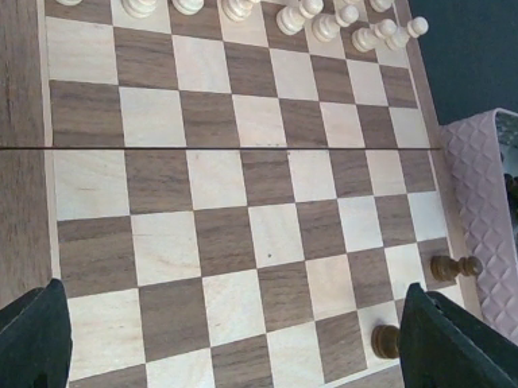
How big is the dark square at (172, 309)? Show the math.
Actual size ≈ 2.9 cm
Endpoints: (168, 283), (179, 354)
Size in pixels = √((179 - 168)² + (354 - 283)²) = 72 px
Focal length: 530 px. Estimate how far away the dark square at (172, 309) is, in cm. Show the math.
Depth = focal length · actual size / size in pixels = 530 · 2.9 / 72 = 21.3 cm
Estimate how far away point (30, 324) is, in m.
0.078
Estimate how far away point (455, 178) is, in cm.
37.9
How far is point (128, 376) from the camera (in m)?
0.205
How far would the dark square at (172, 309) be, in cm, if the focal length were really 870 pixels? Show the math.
Depth = focal length · actual size / size in pixels = 870 · 2.9 / 72 = 35.0 cm
